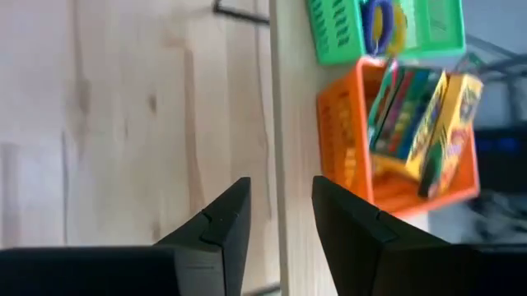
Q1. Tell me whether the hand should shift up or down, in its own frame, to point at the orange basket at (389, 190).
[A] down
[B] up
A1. [A]

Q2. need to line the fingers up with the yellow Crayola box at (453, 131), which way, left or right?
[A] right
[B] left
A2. [A]

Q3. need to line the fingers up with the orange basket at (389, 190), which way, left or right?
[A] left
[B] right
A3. [B]

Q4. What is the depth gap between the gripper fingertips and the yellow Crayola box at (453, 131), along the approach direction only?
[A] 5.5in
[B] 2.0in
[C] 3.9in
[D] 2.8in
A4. [C]

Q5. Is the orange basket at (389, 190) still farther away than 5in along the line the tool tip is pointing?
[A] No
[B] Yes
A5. [A]

